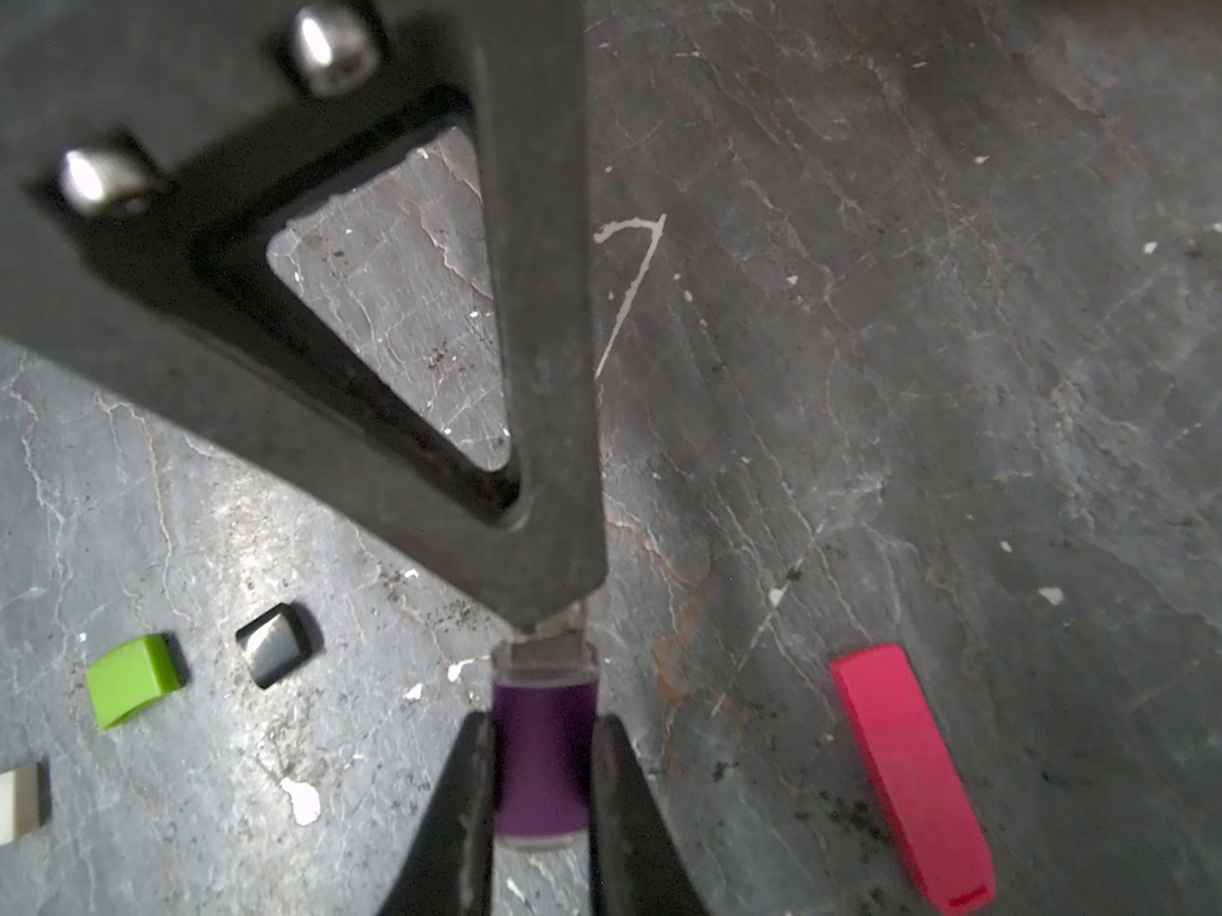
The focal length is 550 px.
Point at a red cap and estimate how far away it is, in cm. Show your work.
Pixel: (918, 787)
Endpoints: (877, 797), (952, 765)
Apparent size = sqrt((952 - 877)^2 + (797 - 765)^2) = 82 px
True size: about 2.1 cm
Distance = focal length * true size / apparent size = 550 * 2.1 / 82 = 14.1 cm
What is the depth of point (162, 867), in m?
0.148
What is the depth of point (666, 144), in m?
0.192
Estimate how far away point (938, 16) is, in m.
0.200
